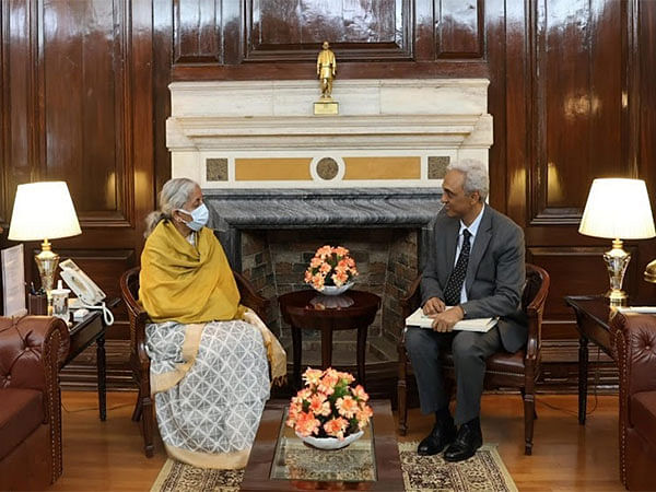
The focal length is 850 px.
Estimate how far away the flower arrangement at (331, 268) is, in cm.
467.6
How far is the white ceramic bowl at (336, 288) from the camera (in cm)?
464.5
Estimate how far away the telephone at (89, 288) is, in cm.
444.1
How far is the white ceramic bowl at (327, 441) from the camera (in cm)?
300.4
